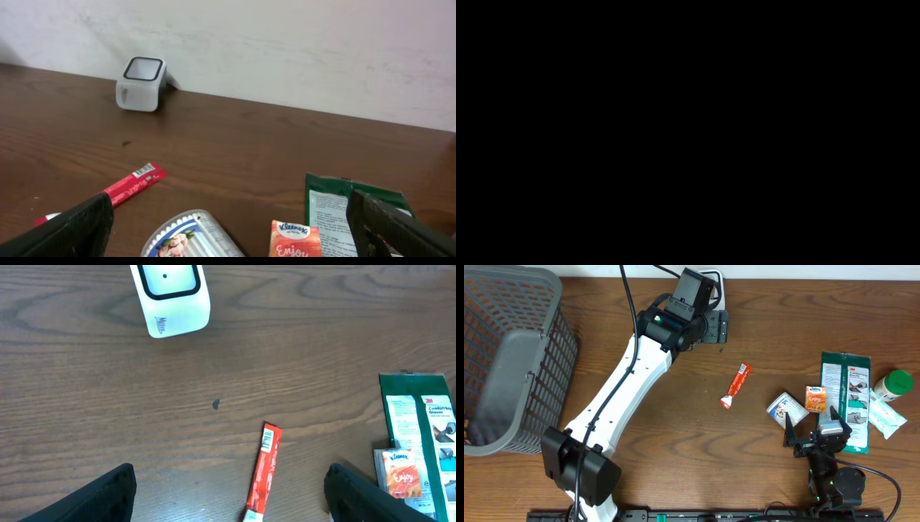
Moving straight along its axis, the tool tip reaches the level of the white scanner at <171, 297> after 24.4 cm.
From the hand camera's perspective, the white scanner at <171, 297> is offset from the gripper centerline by 5.3 cm up.
